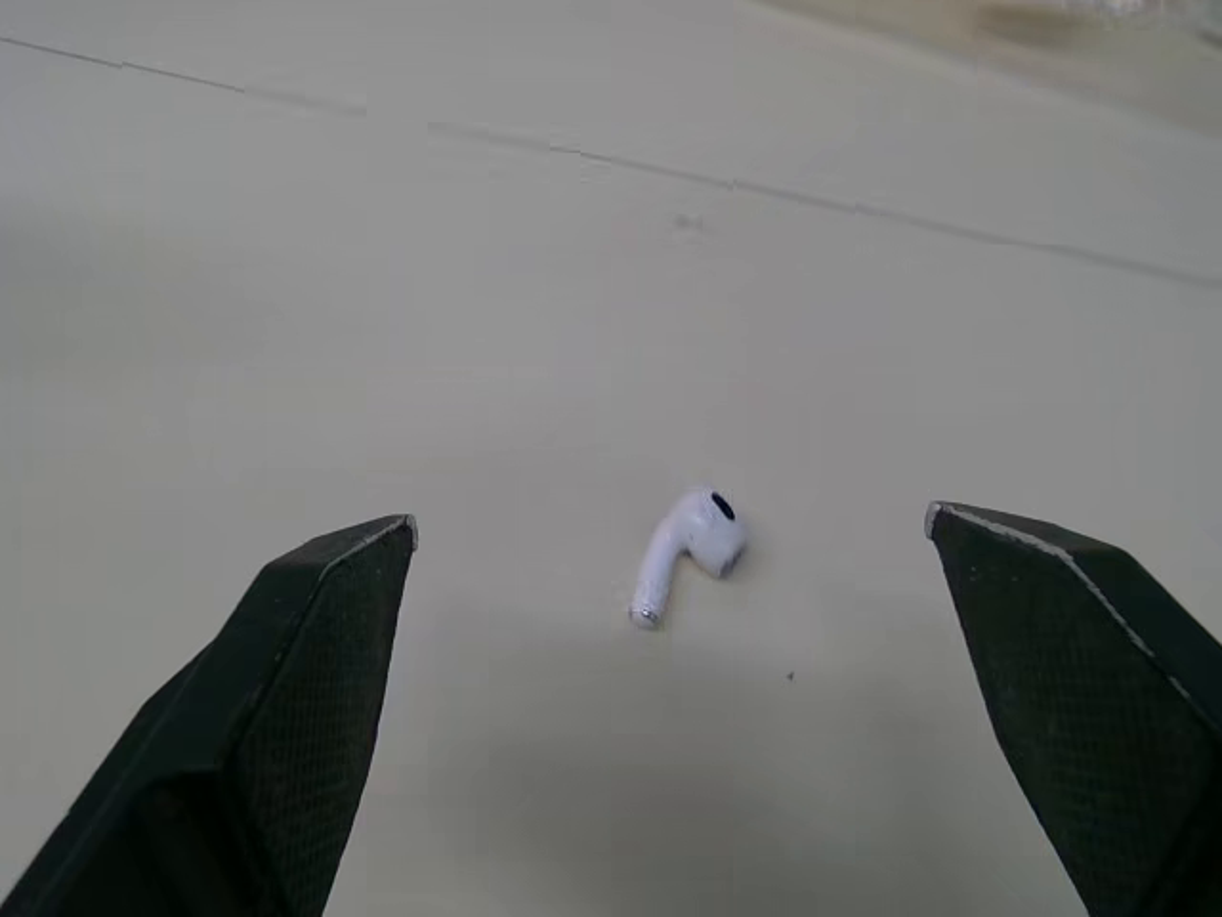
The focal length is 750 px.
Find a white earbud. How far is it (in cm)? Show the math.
Location: (701, 526)
Endpoints: (630, 609), (732, 508)
Apparent span = √((732 − 630)² + (609 − 508)²) = 144 px
Physical span ≈ 3.1 cm
Depth = focal length × physical span ÷ apparent span = 750 × 3.1 ÷ 144 = 16.1 cm
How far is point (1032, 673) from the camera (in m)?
0.078
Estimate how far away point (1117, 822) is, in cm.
6.5
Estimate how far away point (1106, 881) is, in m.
0.066
